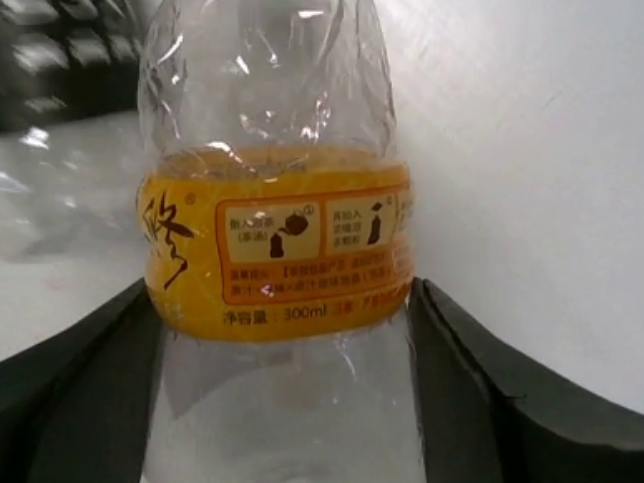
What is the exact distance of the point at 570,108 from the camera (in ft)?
0.691

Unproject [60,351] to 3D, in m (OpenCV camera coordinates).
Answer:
(-0.040, 0.017, 0.099)

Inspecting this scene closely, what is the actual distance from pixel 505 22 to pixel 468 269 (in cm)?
8.3

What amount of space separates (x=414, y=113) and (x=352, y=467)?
11.9 centimetres

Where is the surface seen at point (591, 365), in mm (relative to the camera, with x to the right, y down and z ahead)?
(97, 45, 236)

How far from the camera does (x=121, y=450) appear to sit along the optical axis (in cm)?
11.1

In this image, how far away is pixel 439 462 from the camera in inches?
4.53

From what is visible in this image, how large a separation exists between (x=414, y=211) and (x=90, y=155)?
0.350 ft

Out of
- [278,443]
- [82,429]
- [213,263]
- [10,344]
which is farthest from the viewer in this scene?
[10,344]

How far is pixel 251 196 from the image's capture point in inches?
4.31

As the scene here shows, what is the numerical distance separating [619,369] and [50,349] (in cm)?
20.4

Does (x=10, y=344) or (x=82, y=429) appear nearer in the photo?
(x=82, y=429)

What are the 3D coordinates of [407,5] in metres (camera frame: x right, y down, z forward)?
(0.027, -0.074, 0.203)

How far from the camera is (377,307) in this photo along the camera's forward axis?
12.2cm

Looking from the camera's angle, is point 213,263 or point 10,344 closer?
point 213,263

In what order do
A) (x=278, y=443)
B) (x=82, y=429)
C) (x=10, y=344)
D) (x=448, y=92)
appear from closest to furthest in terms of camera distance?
1. (x=82, y=429)
2. (x=278, y=443)
3. (x=448, y=92)
4. (x=10, y=344)

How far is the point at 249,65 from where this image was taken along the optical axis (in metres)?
0.118

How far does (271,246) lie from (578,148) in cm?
14.3

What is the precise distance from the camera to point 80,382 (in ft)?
0.297

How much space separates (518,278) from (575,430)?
0.165m

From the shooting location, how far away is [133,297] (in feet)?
0.423

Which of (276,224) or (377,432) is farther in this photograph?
(377,432)

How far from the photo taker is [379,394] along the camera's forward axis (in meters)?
0.136
